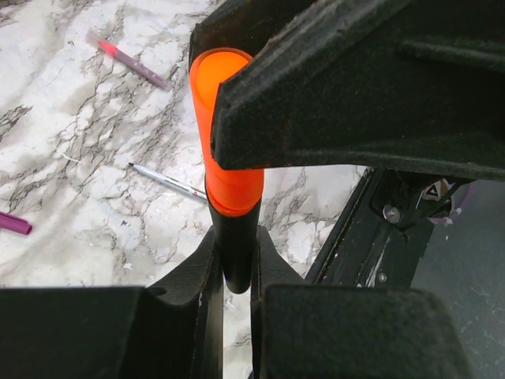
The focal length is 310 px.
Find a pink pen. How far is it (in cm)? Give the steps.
Location: (93, 39)
Edge pixels: (87, 34), (167, 87)
Apparent size = √((167 − 87)² + (87 − 34)²) = 96 px
Real size ≈ 12.5 cm
Depth = focal length × real size / apparent size = 310 × 12.5 / 96 = 40.4 cm
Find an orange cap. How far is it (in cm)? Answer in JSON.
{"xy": [233, 189], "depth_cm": 8.0}
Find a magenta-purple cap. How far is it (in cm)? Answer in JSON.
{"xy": [11, 223], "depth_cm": 29.7}
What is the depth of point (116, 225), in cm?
33.7
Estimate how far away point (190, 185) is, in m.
0.382
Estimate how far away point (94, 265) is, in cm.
31.7
